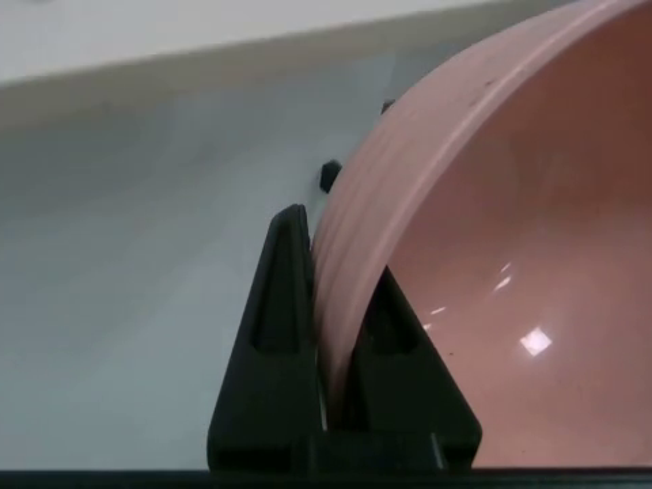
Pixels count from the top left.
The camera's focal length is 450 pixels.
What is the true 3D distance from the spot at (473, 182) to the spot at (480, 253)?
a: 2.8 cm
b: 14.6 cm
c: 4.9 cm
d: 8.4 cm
a

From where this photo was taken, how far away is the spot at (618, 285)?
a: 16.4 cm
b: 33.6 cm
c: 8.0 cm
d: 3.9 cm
a

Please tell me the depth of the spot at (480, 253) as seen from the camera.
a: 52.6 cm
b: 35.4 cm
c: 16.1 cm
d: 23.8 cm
c

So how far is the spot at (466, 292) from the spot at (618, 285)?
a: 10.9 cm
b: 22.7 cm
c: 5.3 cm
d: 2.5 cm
c

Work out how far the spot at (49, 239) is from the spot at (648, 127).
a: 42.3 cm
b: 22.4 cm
b

